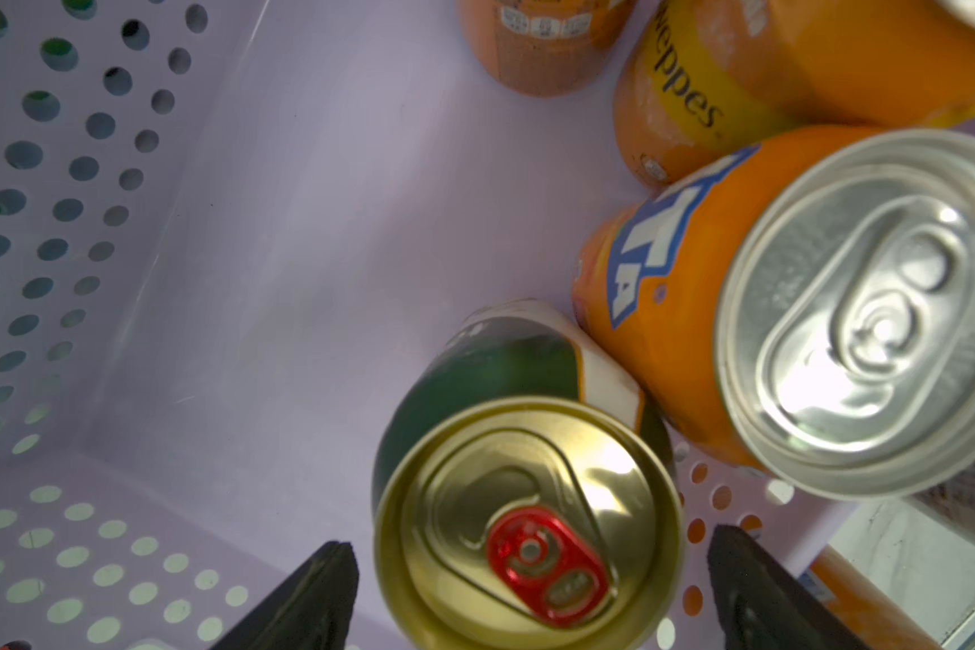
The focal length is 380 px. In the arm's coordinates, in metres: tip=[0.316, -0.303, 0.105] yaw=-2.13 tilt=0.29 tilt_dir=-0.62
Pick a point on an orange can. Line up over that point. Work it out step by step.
Orange can: pixel (737, 71)
Where the gripper would land: (506, 553)
Gap right in the picture ≈ 0.053 m
Gap up in the picture ≈ 0.106 m
Picture right, in the arm's axes = (cos(yaw), sin(yaw)) = (cos(-2.13), sin(-2.13)) = (-0.531, -0.848)
Picture up, in the arm's axes = (-sin(yaw), cos(yaw)) = (0.848, -0.531)
Move = gap right · picture right + gap up · picture up = 0.053 · (-0.531, -0.848) + 0.106 · (0.848, -0.531) = (0.062, -0.101) m
Goal = tip + move = (0.316, -0.303) + (0.062, -0.101) = (0.378, -0.404) m
Length of the move = √(0.062² + (-0.101)²) = 0.119 m
Lined up already (within 0.02 m)? 0.119 ≥ 0.02, so no
